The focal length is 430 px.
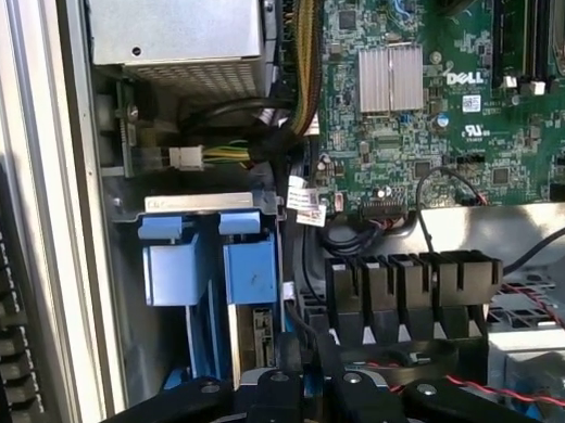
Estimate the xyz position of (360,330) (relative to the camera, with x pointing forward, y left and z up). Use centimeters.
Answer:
(24.7, -4.5, -6.9)

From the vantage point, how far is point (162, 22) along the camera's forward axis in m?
0.156

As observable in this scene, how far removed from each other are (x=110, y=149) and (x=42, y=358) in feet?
0.841

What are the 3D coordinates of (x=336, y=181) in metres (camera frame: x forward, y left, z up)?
(0.316, -0.039, 0.022)

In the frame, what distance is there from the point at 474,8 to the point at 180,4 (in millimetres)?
234

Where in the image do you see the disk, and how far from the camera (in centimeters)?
[250, 272], 18.1 centimeters

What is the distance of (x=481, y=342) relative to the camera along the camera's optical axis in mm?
248

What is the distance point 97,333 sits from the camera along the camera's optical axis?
0.167 meters

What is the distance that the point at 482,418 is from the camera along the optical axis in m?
0.087

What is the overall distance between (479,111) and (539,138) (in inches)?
1.95

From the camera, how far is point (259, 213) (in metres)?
0.179

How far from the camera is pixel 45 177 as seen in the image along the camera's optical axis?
1.088ft

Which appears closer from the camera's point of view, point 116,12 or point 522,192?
point 116,12

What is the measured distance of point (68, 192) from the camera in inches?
13.16

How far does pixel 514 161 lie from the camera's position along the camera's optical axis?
316 mm

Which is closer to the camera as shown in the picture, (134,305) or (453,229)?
(134,305)
